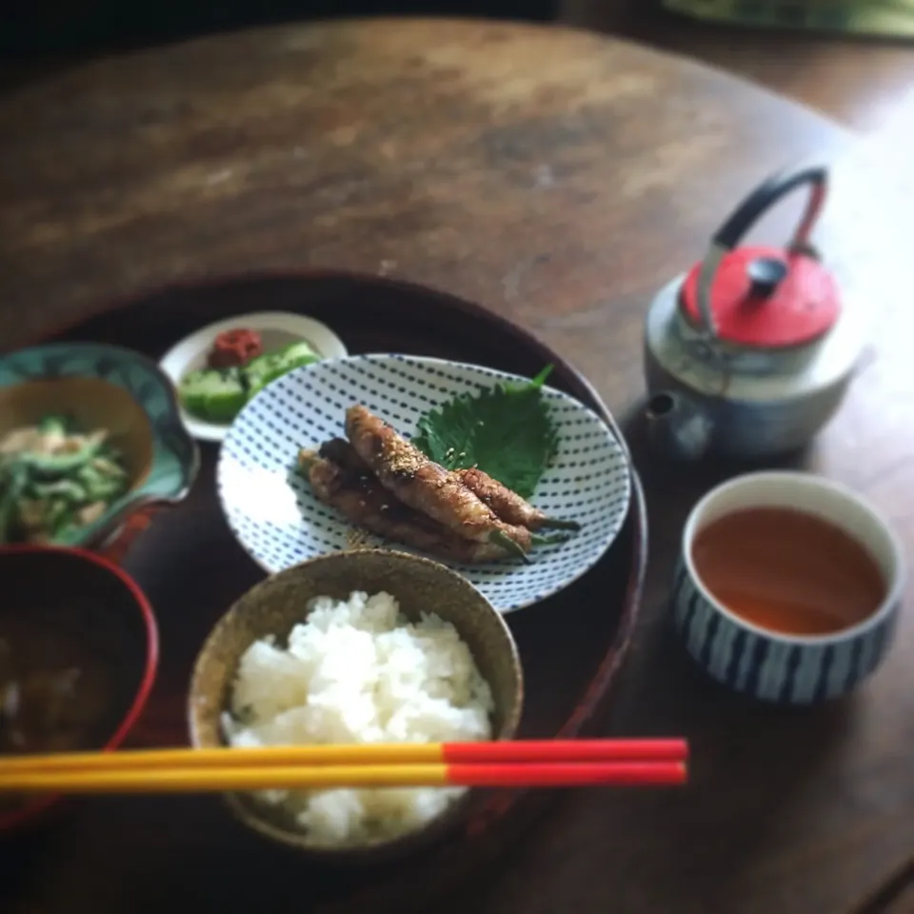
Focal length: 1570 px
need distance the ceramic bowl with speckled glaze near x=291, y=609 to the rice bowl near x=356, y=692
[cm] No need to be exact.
4 centimeters

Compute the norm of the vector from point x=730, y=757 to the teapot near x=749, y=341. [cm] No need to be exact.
18 centimeters

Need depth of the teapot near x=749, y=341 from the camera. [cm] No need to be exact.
69 centimeters

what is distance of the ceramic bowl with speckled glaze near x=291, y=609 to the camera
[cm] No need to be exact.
59 centimeters

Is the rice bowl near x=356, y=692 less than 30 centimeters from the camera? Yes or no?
no

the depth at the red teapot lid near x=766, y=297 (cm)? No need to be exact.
69 centimeters

